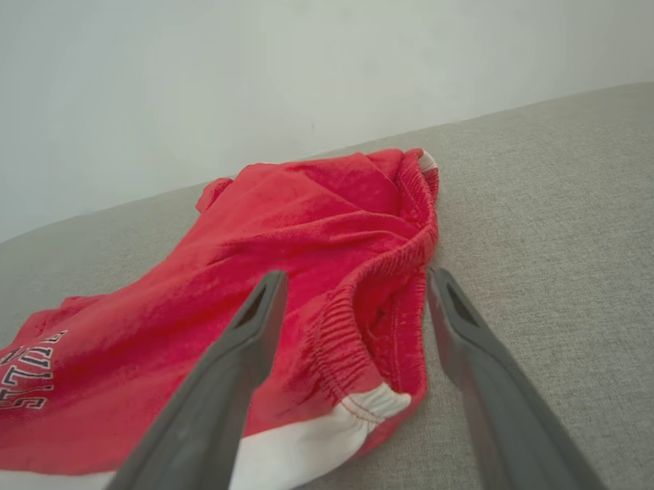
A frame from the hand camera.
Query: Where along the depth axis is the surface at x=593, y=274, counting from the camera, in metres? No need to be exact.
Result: about 0.17 metres
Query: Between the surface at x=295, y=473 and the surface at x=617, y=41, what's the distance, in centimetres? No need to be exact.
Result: about 67 centimetres
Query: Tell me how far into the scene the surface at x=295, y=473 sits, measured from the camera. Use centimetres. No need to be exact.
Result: about 14 centimetres
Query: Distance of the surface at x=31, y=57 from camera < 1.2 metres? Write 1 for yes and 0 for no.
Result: 1
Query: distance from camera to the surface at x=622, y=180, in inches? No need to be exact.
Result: about 8 inches
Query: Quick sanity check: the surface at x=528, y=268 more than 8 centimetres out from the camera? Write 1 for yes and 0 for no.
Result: 1
